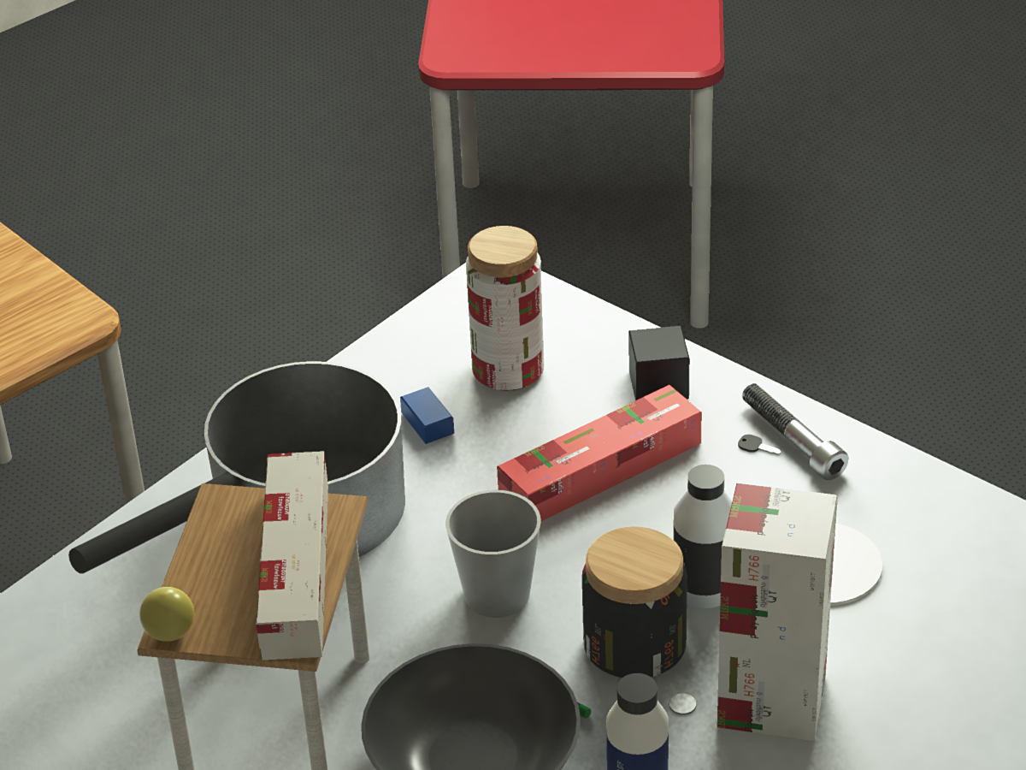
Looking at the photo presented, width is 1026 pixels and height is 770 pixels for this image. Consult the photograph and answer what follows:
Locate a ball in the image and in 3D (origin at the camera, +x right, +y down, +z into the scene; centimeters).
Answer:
(167, 613), at (-25.1, 16.6, 171.0)

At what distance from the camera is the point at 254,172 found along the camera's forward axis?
4.02 m

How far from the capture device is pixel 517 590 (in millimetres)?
1958

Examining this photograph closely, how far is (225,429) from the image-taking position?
2.08 meters

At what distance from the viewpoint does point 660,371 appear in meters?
2.16

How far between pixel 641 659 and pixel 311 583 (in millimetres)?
312

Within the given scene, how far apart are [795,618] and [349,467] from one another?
1.679ft

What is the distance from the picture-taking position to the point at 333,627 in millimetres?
1974

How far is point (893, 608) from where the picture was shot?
1967mm

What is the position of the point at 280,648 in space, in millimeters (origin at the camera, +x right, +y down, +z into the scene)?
(-169, 190, 1709)

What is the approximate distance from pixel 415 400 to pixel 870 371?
1.51 metres

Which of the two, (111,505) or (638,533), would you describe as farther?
(111,505)

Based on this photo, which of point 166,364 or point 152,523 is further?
point 166,364

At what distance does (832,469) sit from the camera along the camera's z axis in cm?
209.4

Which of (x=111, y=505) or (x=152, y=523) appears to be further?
(x=111, y=505)

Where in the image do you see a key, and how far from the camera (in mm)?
(755, 444), 2131 mm

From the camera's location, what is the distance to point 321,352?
142.70 inches

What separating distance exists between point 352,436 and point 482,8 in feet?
4.92

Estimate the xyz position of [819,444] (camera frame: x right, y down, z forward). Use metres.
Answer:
(0.272, 0.053, 2.094)
